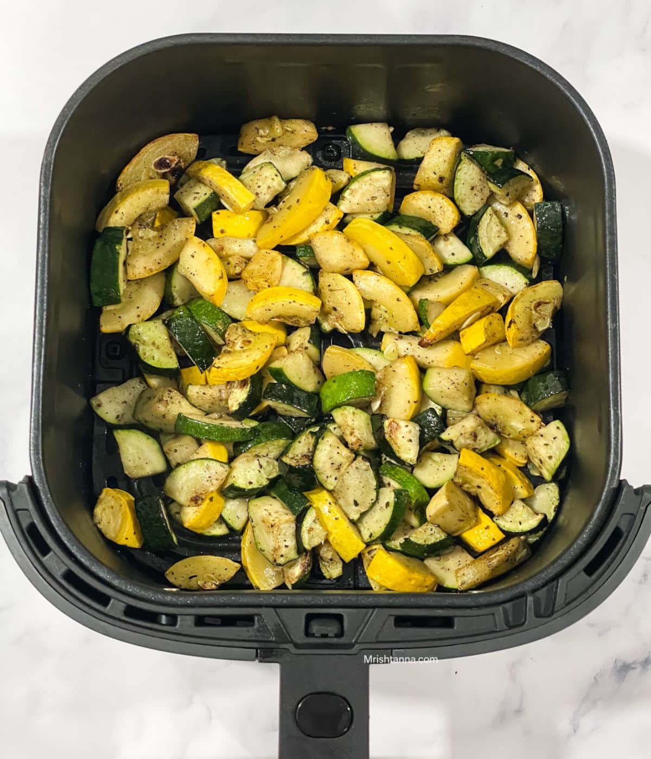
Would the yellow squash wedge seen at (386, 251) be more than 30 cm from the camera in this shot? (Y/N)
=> Y
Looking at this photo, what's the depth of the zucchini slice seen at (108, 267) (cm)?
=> 55.1 cm
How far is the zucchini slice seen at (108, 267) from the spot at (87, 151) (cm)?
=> 5.0 cm
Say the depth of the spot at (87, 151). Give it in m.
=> 0.550 m
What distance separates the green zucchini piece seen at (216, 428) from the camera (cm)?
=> 54.6 cm
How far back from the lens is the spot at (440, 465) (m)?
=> 0.554 m
